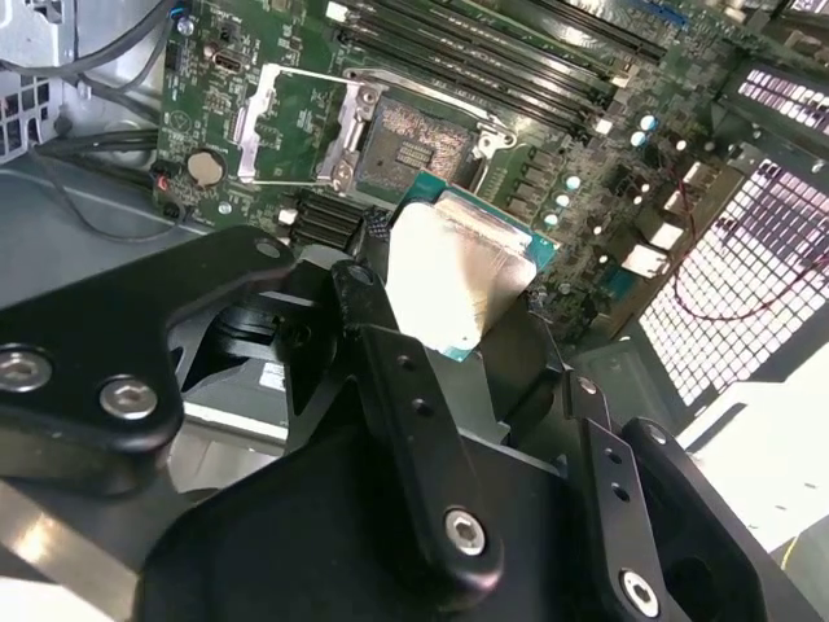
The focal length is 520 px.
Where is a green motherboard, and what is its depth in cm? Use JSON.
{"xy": [565, 110], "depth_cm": 28.2}
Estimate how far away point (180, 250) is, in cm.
8.9
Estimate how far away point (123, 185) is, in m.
0.327
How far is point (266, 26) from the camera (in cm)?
26.3
